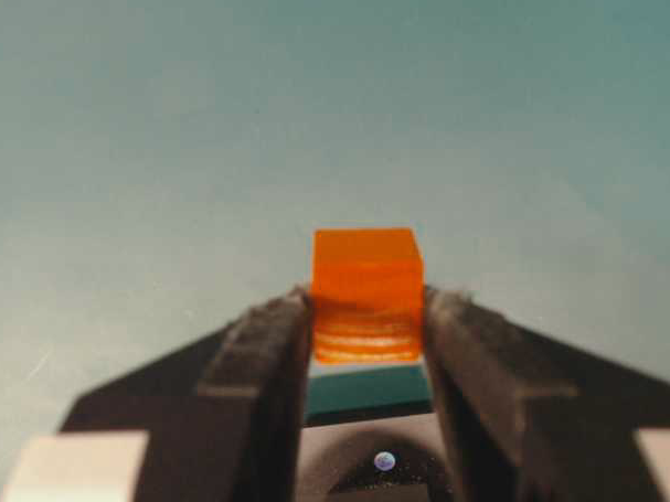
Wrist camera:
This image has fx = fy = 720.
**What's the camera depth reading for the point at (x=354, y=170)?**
About 306 mm.

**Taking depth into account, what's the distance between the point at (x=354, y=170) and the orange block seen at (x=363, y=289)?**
About 170 mm.

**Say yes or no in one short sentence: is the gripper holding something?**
Yes, the gripper is holding a block.

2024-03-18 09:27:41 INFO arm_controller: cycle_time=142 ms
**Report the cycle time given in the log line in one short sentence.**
The cycle time is 142 ms.

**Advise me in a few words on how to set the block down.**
Lower it gently, then open the jaws.

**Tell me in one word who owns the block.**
Unknown

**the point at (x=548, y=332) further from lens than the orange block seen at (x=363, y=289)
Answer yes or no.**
Yes.

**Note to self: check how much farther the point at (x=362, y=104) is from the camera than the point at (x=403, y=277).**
About 157 mm.

